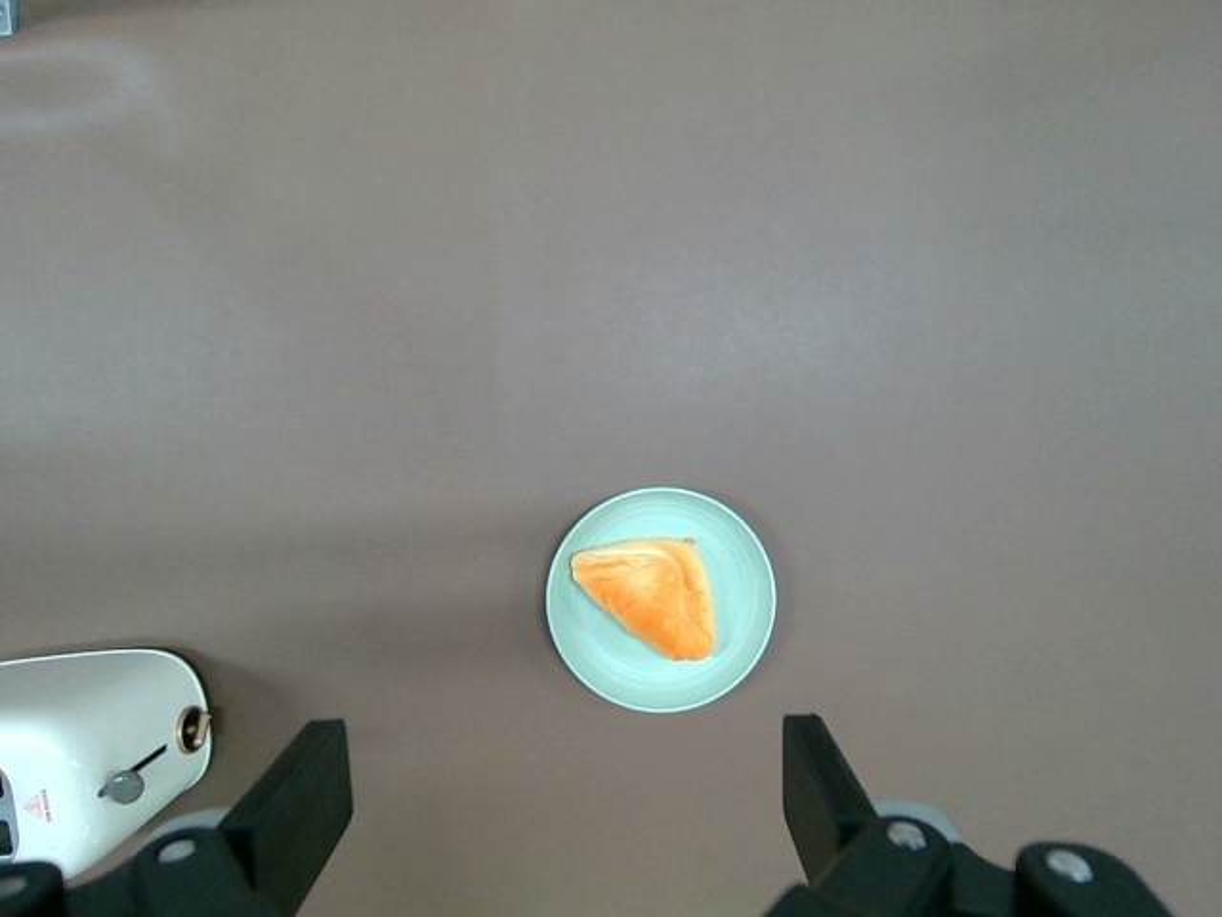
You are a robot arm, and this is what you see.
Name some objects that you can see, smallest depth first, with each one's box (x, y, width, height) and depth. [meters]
1. white appliance: [0, 650, 212, 229]; 0.527 m
2. triangular bread pastry: [571, 539, 145, 122]; 0.612 m
3. light green plate: [546, 487, 229, 226]; 0.650 m

